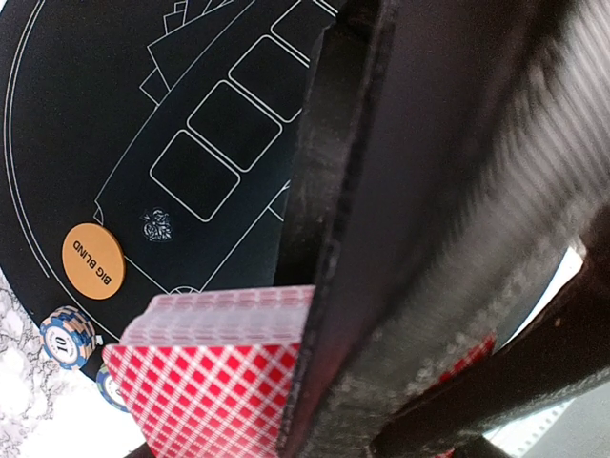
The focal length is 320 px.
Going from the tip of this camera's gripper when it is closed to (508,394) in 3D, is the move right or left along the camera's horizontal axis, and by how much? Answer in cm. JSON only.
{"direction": "right", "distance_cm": 2.8}

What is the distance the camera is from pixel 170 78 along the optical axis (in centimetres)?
15.6

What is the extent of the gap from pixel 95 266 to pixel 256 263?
10.4 cm

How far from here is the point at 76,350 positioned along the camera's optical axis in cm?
16.2

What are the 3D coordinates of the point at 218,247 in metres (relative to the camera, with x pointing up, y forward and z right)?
(-0.007, 0.177, -0.052)

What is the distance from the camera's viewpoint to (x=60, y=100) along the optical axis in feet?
0.49

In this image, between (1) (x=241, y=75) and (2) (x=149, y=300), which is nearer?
(1) (x=241, y=75)

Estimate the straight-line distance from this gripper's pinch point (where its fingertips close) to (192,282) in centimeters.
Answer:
11.5

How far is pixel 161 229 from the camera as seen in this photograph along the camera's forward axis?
0.17 meters

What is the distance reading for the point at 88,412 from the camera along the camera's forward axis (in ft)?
0.65

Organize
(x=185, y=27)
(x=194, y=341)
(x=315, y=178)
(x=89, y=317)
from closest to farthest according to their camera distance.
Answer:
(x=194, y=341), (x=315, y=178), (x=185, y=27), (x=89, y=317)

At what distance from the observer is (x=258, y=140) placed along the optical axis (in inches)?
6.58

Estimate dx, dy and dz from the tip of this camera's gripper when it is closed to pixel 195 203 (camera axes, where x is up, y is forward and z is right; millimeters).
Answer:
(71, 78, -65)

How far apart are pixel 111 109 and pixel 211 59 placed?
0.07 m

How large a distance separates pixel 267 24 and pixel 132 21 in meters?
0.09

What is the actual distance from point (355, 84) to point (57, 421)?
0.34 m

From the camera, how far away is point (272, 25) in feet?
0.51

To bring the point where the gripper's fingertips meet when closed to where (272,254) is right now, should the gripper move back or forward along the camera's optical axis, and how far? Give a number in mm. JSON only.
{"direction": "forward", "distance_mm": 87}

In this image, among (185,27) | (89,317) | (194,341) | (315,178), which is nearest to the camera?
(194,341)

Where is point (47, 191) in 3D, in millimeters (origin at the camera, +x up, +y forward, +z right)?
(29, 160, -172)

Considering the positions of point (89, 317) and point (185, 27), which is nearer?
point (185, 27)

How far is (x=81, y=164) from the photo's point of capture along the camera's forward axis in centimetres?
16.0

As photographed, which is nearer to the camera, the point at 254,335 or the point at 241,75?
the point at 254,335

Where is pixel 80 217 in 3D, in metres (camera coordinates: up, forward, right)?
(0.012, 0.166, -0.144)

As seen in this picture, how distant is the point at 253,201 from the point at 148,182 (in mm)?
63

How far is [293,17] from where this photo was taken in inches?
6.07
